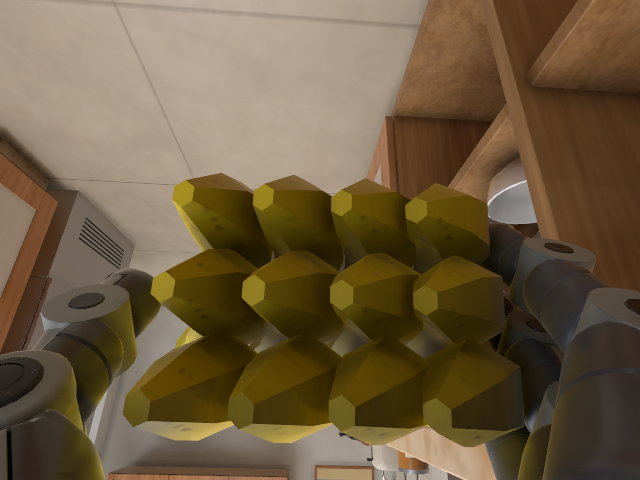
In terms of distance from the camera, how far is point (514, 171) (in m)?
0.478

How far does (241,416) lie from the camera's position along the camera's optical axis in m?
0.080

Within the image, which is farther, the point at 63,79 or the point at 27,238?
the point at 27,238

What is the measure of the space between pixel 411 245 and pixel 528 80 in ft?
1.262

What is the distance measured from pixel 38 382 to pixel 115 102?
124.4 centimetres

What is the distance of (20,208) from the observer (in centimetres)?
128.1

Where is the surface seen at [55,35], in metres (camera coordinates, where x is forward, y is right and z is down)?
(0.899, -0.665, -0.514)

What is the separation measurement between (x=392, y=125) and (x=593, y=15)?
0.691m

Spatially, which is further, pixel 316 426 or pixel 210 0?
pixel 210 0

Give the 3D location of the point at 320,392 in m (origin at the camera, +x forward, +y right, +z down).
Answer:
(0.093, 0.000, 0.040)

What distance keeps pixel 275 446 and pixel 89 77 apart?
275.7 centimetres

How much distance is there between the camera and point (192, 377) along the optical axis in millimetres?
88

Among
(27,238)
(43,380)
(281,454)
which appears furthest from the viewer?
(281,454)

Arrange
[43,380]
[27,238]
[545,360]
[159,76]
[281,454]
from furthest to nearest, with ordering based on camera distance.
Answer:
[281,454] > [27,238] > [159,76] > [545,360] > [43,380]

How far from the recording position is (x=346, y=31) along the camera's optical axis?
869 mm

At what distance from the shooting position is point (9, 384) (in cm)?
8.2

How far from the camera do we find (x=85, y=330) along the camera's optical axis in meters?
0.109

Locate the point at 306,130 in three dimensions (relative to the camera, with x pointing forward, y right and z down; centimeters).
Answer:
(118.8, -4.5, -36.3)

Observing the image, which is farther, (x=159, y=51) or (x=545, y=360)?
(x=159, y=51)

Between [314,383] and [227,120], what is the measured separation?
3.881 ft

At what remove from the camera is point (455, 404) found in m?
0.084

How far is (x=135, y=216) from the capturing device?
1.779 metres

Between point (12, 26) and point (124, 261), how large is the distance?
1.331m
